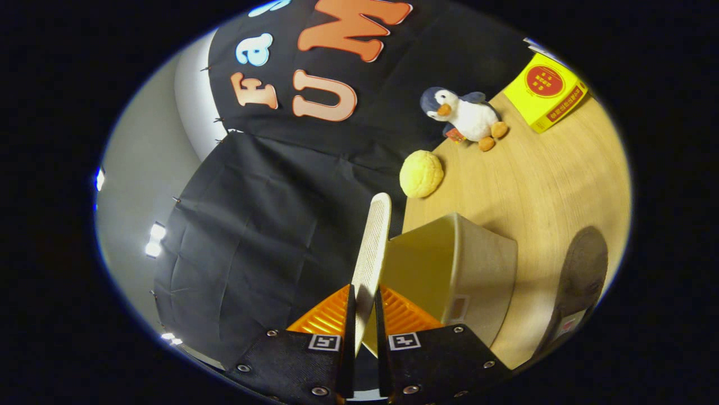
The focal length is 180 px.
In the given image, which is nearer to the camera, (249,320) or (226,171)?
(249,320)

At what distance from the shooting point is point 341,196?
1.015 meters

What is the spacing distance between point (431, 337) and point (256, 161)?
118.8 centimetres

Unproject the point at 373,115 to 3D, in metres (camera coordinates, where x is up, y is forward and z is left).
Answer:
(0.458, 0.681, -0.038)

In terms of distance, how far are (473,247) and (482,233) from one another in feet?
0.111

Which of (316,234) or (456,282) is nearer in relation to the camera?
(456,282)

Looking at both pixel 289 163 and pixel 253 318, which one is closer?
pixel 253 318

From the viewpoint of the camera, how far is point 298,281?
0.780 meters

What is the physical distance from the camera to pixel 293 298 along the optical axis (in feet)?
2.416

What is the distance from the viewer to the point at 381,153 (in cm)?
94.9

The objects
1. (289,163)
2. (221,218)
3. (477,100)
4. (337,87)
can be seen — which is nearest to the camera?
(477,100)

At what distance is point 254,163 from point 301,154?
11.93 inches

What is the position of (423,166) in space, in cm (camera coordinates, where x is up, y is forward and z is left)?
(14.3, 49.9, -17.0)

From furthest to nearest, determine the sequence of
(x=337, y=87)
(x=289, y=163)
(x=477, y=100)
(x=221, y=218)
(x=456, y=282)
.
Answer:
(x=289, y=163) → (x=221, y=218) → (x=337, y=87) → (x=477, y=100) → (x=456, y=282)

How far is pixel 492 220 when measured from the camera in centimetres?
30.2

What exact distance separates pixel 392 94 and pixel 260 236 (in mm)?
926

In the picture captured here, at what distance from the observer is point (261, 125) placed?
88.9 centimetres

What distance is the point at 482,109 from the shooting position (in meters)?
0.293

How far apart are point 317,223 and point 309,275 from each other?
1.013 feet

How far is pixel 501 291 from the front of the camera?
174 mm

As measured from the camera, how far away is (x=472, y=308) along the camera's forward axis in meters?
0.147

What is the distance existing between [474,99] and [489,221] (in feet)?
1.021

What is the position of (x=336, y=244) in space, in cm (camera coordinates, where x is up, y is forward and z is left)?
(-20.2, 90.7, 14.1)
